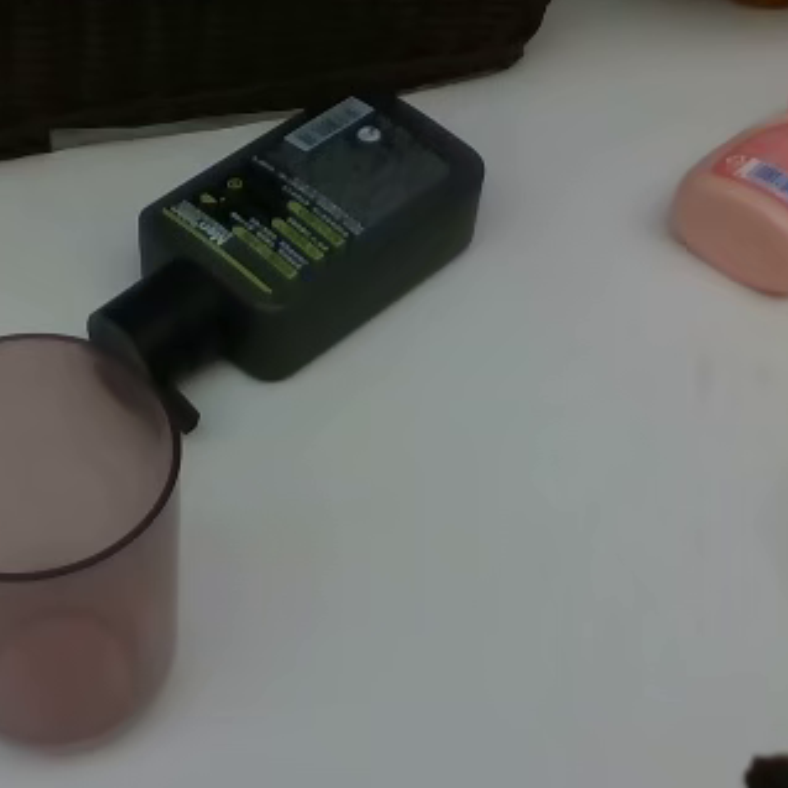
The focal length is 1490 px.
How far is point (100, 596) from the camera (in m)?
0.330
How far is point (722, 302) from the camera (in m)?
0.497
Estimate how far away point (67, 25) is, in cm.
48.5
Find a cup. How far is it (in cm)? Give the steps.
Position in the image: (28, 537)
Opposite edges: (28, 334), (28, 747)
Size in the image = 747 - 334 = 413 px
Physical size ≈ 10.8 cm
Distance = focal length * physical size / size in the image = 1490 * 10.8 / 413 = 39.0 cm
